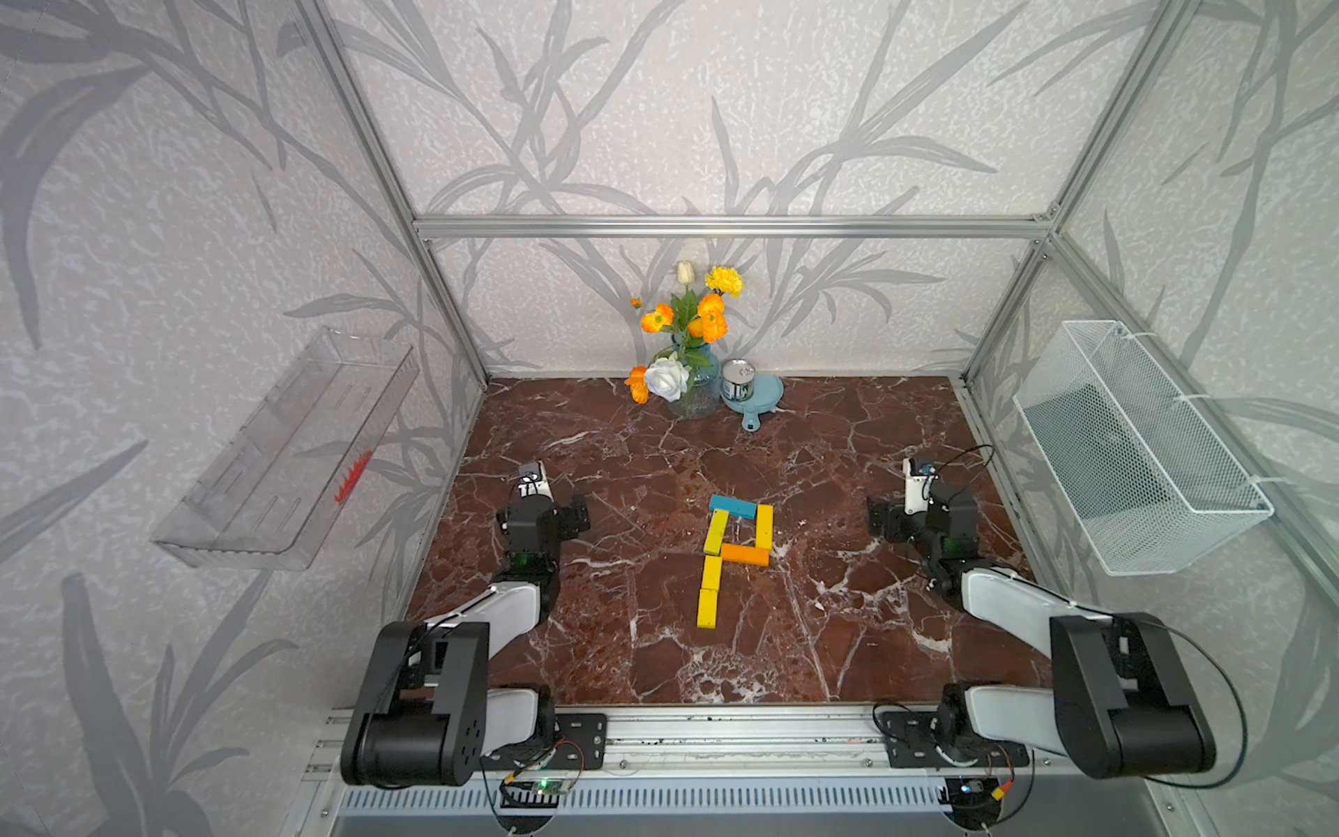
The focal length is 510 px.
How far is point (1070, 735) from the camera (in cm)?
45.3
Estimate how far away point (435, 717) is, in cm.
43.0
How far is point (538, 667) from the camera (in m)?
0.823
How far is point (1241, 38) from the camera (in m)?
0.652
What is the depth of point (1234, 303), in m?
0.662
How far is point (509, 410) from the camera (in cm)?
116.8
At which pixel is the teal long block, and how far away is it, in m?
(739, 508), 0.993 m
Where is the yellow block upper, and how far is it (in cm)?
(715, 533), 95.9 cm
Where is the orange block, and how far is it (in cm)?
(731, 552), 93.8 cm
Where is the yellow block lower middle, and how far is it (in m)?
(713, 563), 0.921 m
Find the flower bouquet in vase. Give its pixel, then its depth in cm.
(686, 374), 84.9 cm
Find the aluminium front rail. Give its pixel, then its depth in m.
(681, 745), 0.762 m
